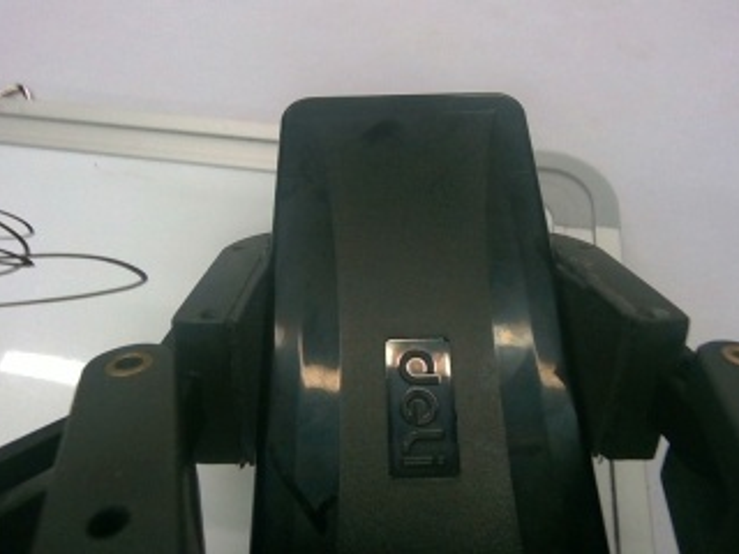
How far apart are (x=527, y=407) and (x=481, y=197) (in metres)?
0.038

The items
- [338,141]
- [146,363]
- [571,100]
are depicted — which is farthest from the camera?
[571,100]

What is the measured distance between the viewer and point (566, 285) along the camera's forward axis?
8.5cm

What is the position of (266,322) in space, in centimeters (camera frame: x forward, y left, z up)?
(8.4, 1.7, -0.8)

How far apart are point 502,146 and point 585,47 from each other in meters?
0.125

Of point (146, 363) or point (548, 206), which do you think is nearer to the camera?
point (146, 363)

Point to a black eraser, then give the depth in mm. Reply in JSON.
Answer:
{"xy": [407, 264], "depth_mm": 86}

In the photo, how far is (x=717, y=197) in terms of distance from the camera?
0.153 meters

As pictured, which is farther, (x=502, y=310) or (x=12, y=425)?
(x=12, y=425)

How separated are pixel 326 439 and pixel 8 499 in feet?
0.132

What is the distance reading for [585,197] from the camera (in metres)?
0.138

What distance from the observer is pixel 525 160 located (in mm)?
97

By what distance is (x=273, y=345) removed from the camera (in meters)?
0.082

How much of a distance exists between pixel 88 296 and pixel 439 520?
0.344ft

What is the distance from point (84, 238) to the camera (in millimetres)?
136

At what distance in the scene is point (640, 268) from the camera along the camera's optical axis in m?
0.140

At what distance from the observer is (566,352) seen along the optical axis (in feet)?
0.268

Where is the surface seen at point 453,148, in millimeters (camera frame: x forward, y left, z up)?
(97, -16, 25)
